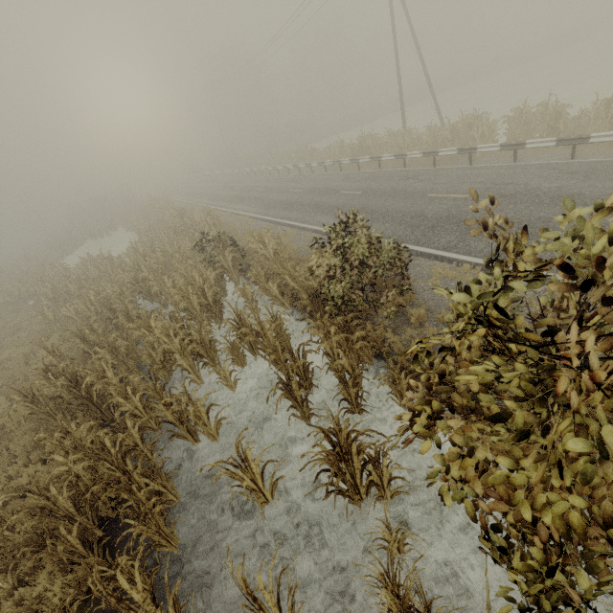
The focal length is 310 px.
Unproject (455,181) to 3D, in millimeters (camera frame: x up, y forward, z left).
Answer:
(5273, 12930, -6283)

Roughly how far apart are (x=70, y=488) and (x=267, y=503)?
11.9ft

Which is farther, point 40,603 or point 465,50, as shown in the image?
point 465,50

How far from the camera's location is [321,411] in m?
6.43

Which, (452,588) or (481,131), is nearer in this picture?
(452,588)

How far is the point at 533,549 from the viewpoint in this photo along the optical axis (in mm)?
2502

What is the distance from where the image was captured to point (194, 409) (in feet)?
19.0

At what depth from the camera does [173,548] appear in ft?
16.0

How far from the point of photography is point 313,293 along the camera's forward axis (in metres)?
7.59

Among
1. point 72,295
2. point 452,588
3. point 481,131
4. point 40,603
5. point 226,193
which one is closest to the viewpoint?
point 452,588

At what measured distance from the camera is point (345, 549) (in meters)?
4.37

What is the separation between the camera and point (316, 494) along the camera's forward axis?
16.7 ft

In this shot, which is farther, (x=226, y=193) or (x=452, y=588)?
(x=226, y=193)

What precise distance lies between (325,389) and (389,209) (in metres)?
8.86

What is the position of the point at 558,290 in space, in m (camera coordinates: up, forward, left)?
(0.10, 2.03, -1.67)

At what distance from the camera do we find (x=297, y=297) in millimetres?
10055

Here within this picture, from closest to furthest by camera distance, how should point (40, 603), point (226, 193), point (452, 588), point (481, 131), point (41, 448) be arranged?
point (452, 588) < point (40, 603) < point (41, 448) < point (481, 131) < point (226, 193)

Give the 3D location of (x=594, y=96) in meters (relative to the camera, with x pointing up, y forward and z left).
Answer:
(13.89, 20.25, -19.02)

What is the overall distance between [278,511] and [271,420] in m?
1.85
